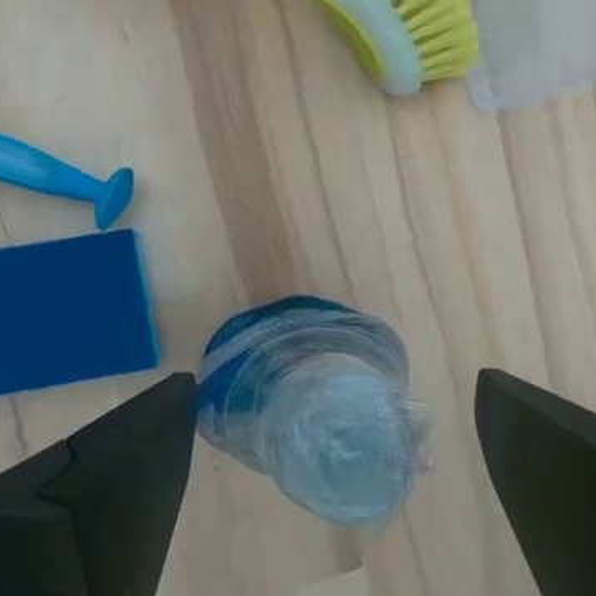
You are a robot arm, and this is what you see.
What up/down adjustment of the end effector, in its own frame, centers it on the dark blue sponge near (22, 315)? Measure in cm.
Shift 3.2 cm down.
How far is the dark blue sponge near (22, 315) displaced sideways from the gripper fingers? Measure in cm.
12.6 cm to the left, more or less.
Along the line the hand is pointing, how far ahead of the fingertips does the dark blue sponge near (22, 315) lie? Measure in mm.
About 119 mm along the axis.
